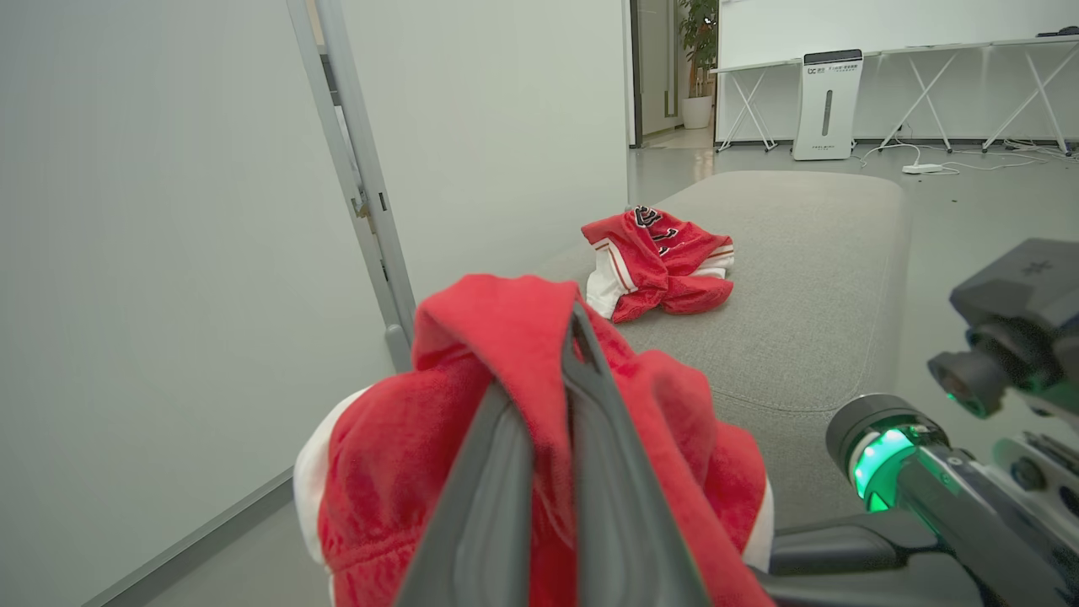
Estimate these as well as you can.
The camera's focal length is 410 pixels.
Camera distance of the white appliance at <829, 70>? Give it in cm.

~247.2 cm.

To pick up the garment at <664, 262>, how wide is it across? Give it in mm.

~130 mm.

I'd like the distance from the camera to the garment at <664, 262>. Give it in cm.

~52.0 cm.

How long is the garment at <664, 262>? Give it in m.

~0.185 m.

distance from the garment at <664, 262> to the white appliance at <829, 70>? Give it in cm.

~287.4 cm.

